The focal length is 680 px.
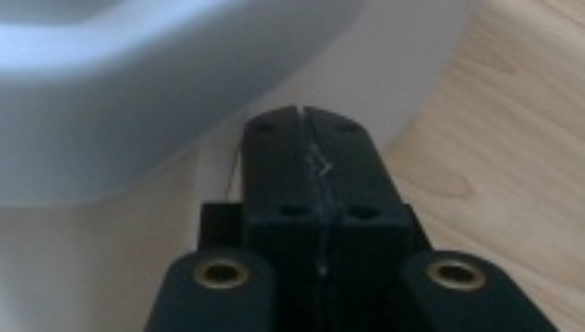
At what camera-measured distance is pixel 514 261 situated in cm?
21.5

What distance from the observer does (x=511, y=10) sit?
28.8 cm

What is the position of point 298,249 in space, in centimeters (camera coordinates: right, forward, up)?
(0.1, 8.1, -1.0)

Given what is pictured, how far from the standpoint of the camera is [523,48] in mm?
276

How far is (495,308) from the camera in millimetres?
70

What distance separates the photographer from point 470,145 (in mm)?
240

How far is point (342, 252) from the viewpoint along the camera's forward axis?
80mm

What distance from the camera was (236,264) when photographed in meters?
0.075

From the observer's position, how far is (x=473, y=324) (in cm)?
6.8

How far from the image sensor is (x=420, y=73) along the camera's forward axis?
8.65 inches

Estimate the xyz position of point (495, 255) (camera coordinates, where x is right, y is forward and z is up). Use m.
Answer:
(0.061, 0.215, -0.027)

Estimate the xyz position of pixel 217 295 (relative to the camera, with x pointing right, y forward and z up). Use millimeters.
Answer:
(-8, 70, -13)
